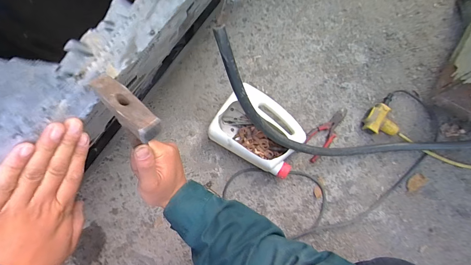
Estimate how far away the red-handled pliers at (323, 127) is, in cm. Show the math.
Opposite edges: (345, 108), (311, 162)
Actual size across the view: about 17.8 cm
Size in pixels = sqrt((345 - 311)^2 + (162 - 108)^2) = 64 px
Focal length: about 260 px
Distance from the camera = focal length * actual size / size in pixels = 260 * 17.8 / 64 = 72.3 cm
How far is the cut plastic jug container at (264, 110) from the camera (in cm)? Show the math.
Opposite edges: (211, 120), (291, 168)
Actual size across the view: about 24.8 cm
Size in pixels = sqrt((291 - 211)^2 + (168 - 120)^2) = 93 px
Distance from the camera = focal length * actual size / size in pixels = 260 * 24.8 / 93 = 69.3 cm
